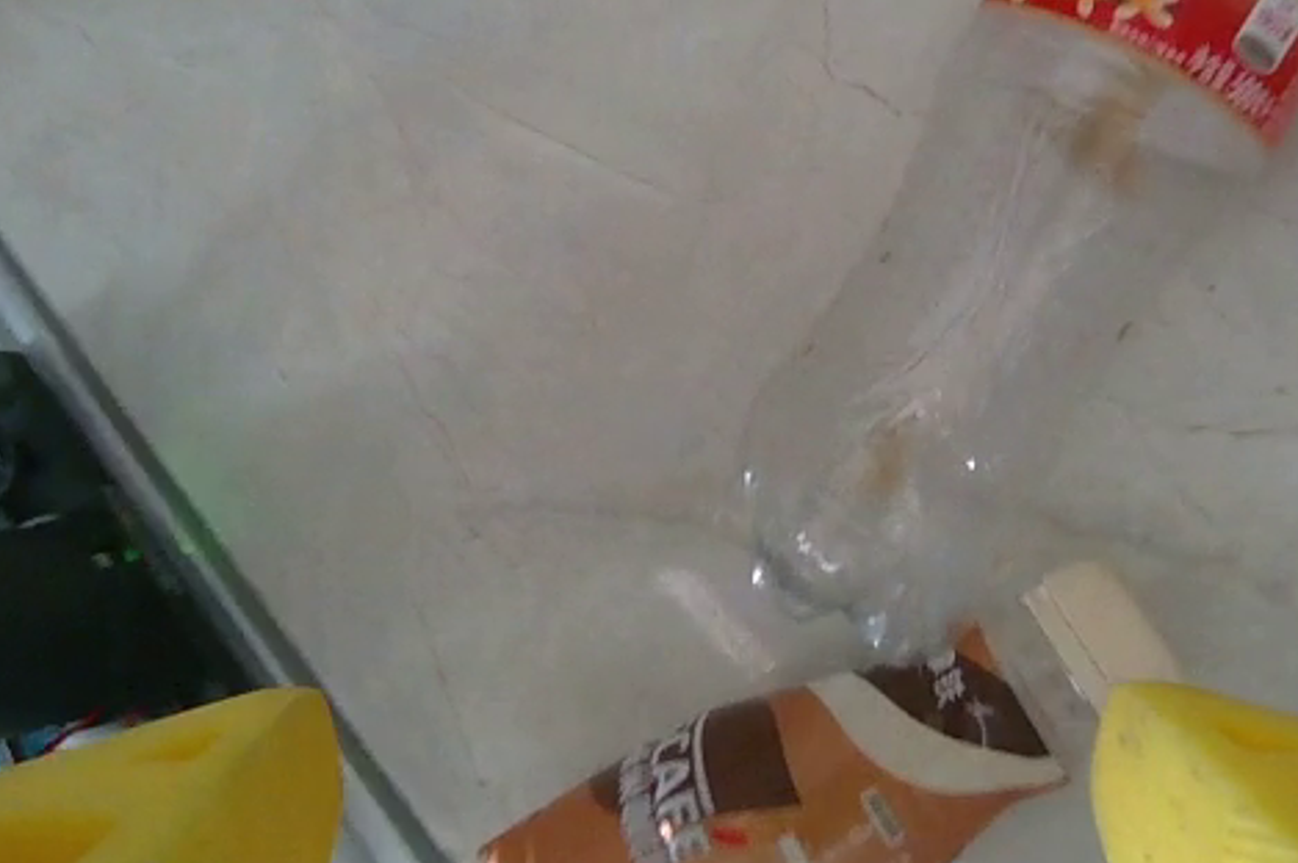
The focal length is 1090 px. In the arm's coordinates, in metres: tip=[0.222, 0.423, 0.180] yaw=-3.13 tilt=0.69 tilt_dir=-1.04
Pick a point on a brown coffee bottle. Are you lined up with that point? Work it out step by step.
Brown coffee bottle: at (765, 842)
Spot straight below the gripper: (987, 575)
Offset right in the image ≈ -0.038 m
Offset up in the image ≈ -0.047 m
Image right, in the arm's axes = (cos(yaw), sin(yaw)) = (cos(-3.13), sin(-3.13)) = (-1.000, -0.012)
Image up, in the arm's axes = (-sin(yaw), cos(yaw)) = (0.012, -1.000)
Move = offset right × image right + offset up × image up = -0.038 × (-1.000, -0.012) + (-0.047) × (0.012, -1.000) = (0.037, 0.047) m
Goal = tip + move = (0.222, 0.423) + (0.037, 0.047) = (0.259, 0.470) m
Length of the move = √(0.037² + 0.047²) = 0.060 m
Lined up (within 0.02 m)? 0.060 ≥ 0.02, so no
